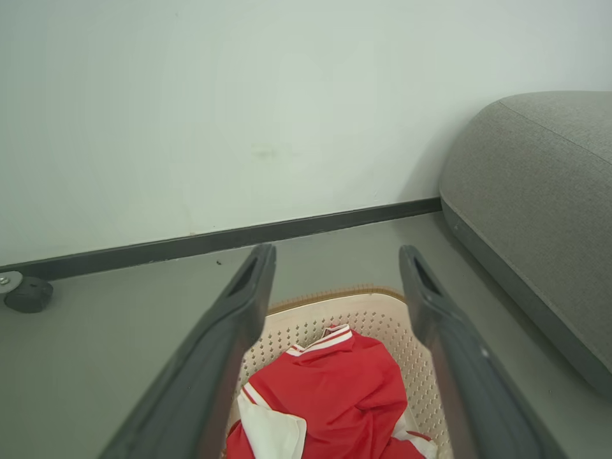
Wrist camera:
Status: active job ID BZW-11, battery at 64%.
Does the spot at 379,265 or the spot at 268,344 sit farther from the camera?
spot at 379,265
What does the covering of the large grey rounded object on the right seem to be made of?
It seems to be covered in woven fabric.
is the white wall at 179,115 closer than 110 centimetres to the camera
(Y/N)
Y
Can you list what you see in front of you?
I see a basket with a red and white garment in it, a grey upholstered piece of furniture, a pale wall with a dark baseboard, a grey floor, part of a caster wheel and my two gripper fingers.
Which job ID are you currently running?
The active job ID is BZW-11.
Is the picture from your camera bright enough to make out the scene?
Yes, the scene is lit evenly enough to make everything out, though the colours look a little muted.
